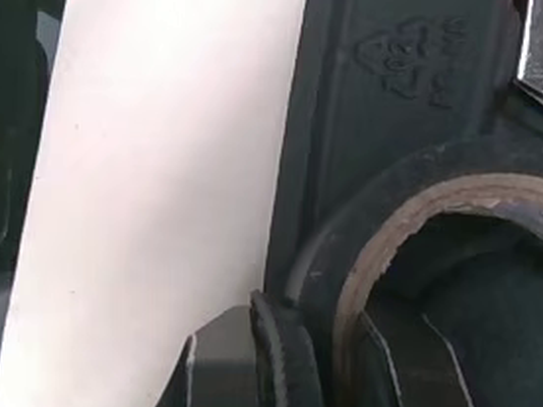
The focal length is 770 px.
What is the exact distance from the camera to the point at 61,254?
0.462 ft

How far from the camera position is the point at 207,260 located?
134 millimetres

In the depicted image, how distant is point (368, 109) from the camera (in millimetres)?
109

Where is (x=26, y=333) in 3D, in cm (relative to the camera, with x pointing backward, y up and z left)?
(-13.9, -2.4, 4.5)

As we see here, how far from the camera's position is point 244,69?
5.49 inches

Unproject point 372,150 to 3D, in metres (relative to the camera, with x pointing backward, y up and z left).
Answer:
(-0.108, 0.007, -0.014)

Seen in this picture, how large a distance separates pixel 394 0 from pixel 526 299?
46mm

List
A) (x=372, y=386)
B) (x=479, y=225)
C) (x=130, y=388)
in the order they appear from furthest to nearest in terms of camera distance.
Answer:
(x=130, y=388) > (x=479, y=225) > (x=372, y=386)

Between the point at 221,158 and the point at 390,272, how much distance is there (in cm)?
4.8

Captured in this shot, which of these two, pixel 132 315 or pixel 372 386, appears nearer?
pixel 372 386

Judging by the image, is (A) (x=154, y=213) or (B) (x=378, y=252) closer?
(B) (x=378, y=252)

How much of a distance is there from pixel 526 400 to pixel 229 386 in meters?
0.05

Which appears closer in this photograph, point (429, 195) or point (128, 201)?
point (429, 195)

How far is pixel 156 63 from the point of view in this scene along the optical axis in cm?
14.4

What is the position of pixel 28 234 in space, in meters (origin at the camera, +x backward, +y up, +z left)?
(-0.143, -0.006, 0.045)

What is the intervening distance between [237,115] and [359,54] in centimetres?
3.3

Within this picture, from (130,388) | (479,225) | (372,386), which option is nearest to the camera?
(372,386)

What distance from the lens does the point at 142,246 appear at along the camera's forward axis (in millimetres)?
137

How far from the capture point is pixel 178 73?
0.14 metres

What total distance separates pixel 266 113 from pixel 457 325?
0.05m

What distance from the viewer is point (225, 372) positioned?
74mm

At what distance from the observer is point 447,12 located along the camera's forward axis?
0.11 m
